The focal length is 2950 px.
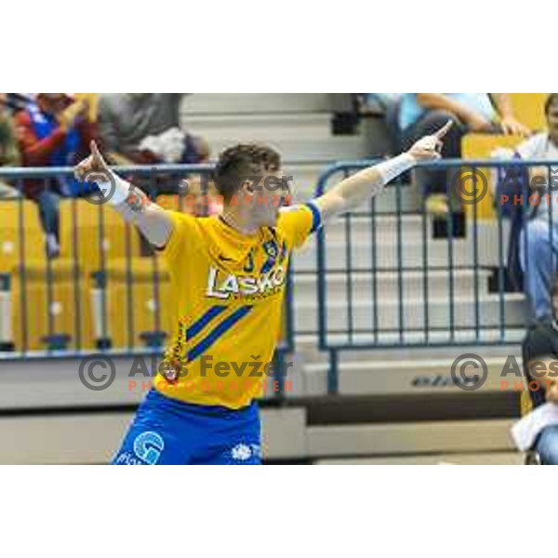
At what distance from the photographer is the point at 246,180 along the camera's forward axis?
884cm

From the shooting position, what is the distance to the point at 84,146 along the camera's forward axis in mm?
16078

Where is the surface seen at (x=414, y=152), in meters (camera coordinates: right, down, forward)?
(0.45, -0.42, 9.84)

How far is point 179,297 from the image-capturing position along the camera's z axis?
9125mm

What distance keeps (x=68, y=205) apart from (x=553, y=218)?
7.78ft

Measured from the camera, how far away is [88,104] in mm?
16187

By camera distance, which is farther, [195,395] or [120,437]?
[120,437]

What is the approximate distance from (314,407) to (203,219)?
506 centimetres

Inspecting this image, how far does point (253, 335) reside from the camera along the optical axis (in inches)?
360

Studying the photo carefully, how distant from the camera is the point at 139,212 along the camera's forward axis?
8633 mm

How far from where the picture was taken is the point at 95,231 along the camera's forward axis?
46.6ft

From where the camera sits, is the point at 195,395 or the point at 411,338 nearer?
the point at 195,395

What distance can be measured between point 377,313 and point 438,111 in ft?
5.07

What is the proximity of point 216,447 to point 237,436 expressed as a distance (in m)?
0.08

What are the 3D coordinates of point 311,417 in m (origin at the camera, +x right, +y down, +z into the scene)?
(0.15, 0.66, 14.08)

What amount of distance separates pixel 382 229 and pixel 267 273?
631 centimetres

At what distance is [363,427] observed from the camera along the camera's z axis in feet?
45.8

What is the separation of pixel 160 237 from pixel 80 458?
4.96 m

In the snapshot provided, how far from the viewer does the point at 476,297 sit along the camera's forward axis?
14.1 metres

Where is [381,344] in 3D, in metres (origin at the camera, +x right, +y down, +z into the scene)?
(0.48, 0.31, 13.89)

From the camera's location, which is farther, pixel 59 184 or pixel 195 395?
pixel 59 184
